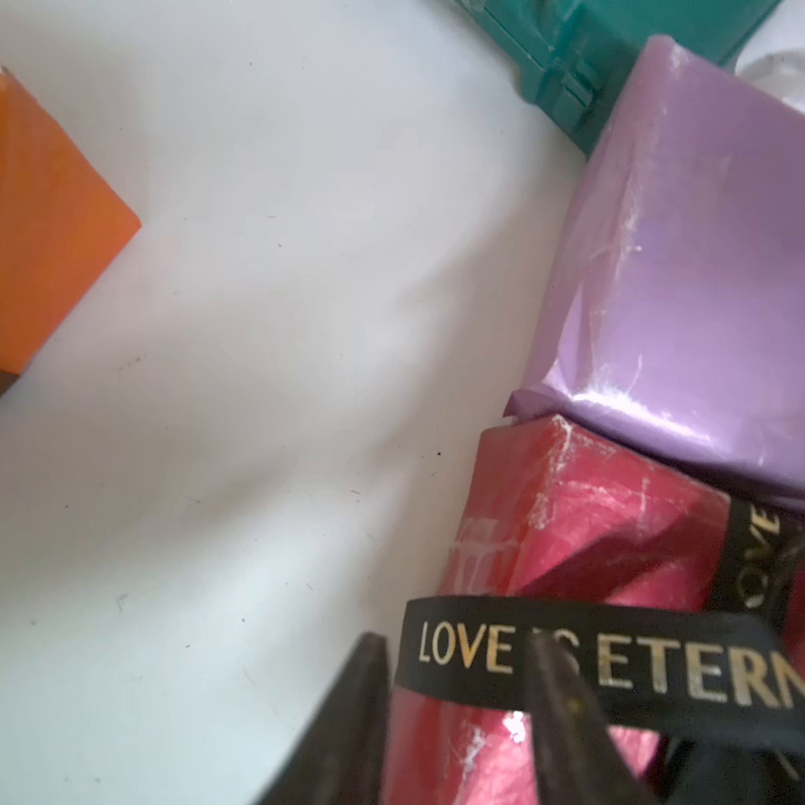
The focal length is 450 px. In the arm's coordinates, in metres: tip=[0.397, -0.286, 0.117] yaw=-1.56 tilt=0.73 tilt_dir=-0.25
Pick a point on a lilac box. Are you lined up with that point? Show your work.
Lilac box: pixel (748, 308)
Going straight down, the gripper lands at: (439, 628)
Offset right in the image ≈ 0.101 m
Offset up in the image ≈ 0.089 m
Image right, in the arm's axes = (cos(yaw), sin(yaw)) = (cos(-1.56), sin(-1.56)) = (0.011, -1.000)
Image up, in the arm's axes = (-sin(yaw), cos(yaw)) = (1.000, 0.011)
Move = offset right × image right + offset up × image up = 0.101 × (0.011, -1.000) + 0.089 × (1.000, 0.011) = (0.090, -0.100) m
Goal = tip + move = (0.397, -0.286) + (0.090, -0.100) = (0.487, -0.386) m
Distance to move = √(0.090² + (-0.100)²) = 0.135 m
Lined up (within 0.02 m)? 0.135 ≥ 0.02, so no
